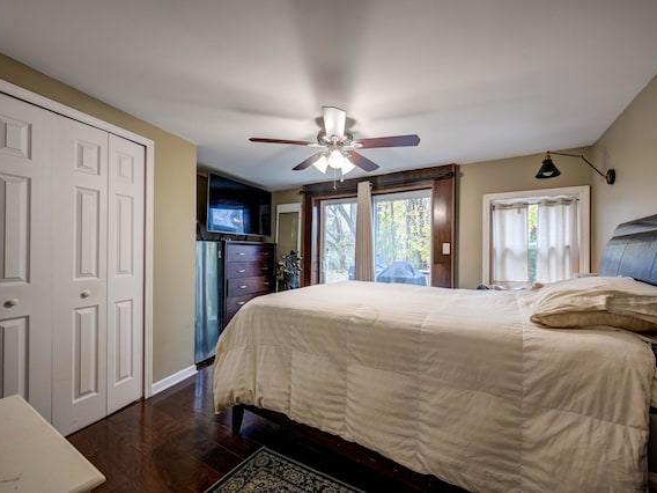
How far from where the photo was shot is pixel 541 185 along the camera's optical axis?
9.32 feet

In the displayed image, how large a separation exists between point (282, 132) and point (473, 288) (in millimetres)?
2710

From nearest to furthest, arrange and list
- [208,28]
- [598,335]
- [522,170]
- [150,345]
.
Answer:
1. [598,335]
2. [208,28]
3. [150,345]
4. [522,170]

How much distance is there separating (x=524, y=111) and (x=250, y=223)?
3576 mm

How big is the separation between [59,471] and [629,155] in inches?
128

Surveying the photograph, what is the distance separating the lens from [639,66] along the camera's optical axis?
152 cm

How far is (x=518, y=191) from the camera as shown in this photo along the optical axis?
293 centimetres

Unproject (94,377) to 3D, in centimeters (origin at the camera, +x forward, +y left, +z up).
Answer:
(210, 171, -96)

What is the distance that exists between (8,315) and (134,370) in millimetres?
962

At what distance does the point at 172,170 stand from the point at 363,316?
7.72 feet

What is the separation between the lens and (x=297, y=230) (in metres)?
4.69

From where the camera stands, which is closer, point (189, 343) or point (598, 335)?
point (598, 335)

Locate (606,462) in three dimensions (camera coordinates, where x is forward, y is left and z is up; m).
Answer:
(0.87, -0.91, -0.70)

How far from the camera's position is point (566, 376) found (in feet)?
3.17

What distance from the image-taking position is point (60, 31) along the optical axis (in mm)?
1443

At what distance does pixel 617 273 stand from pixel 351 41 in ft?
7.03

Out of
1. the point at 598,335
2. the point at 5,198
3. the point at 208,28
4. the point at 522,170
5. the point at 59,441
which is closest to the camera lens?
the point at 59,441

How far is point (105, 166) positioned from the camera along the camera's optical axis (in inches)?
85.1

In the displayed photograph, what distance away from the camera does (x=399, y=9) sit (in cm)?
122

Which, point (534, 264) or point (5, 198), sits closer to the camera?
point (5, 198)

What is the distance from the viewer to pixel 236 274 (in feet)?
12.5

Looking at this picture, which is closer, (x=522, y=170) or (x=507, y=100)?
(x=507, y=100)

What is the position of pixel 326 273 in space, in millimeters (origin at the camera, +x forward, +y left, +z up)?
(4484, 15, -439)
